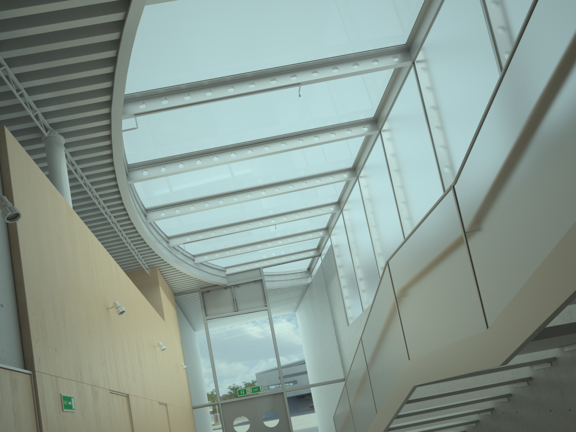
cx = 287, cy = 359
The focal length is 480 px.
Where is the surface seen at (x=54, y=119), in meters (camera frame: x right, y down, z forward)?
(-2.77, -2.84, 5.66)

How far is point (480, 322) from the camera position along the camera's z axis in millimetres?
3156

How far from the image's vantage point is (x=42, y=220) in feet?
14.5

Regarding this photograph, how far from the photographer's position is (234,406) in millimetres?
14423

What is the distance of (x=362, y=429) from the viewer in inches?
275

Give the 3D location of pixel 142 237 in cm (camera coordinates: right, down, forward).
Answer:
(-293, -245, 958)

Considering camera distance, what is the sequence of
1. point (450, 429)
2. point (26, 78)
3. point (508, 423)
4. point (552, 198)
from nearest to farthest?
1. point (552, 198)
2. point (26, 78)
3. point (508, 423)
4. point (450, 429)

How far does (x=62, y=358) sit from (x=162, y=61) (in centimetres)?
400

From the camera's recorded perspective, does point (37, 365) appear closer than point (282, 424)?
Yes

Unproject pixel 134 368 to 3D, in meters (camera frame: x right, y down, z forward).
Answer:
(-2.31, 0.15, 7.18)

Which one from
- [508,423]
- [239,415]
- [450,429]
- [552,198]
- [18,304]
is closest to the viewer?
[552,198]

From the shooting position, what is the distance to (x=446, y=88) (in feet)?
19.8

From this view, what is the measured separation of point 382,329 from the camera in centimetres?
524

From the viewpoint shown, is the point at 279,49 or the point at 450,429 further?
the point at 450,429

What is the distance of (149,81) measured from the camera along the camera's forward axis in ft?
20.1

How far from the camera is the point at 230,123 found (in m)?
7.49

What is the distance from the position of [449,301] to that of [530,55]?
1.63 meters

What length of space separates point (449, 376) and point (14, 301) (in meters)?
3.42

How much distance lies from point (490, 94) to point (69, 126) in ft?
16.2

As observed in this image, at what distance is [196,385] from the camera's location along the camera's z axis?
14375mm

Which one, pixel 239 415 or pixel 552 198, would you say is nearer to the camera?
pixel 552 198

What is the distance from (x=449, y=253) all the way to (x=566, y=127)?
1.31 m

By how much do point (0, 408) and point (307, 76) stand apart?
5.92 m
